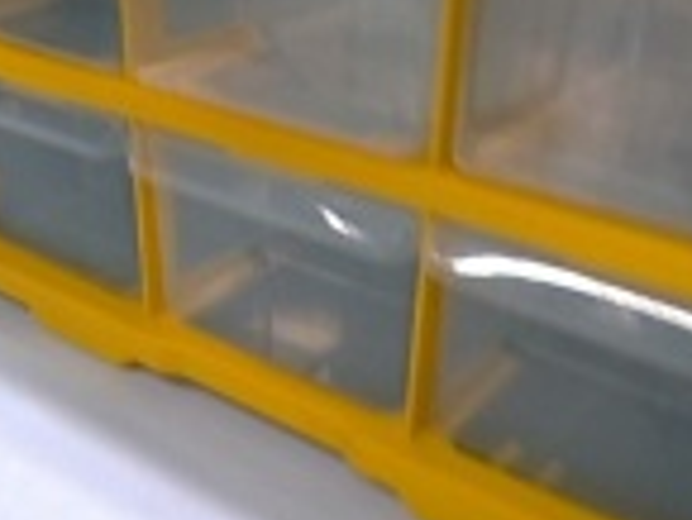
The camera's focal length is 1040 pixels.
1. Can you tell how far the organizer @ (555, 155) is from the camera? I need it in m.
About 0.280 metres.
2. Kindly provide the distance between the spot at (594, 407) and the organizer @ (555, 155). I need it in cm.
7.5 centimetres or so.
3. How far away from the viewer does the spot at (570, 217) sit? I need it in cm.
Somewhere near 27.7 centimetres.
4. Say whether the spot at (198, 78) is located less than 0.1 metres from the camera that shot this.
No.
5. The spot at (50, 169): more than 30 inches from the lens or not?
No.
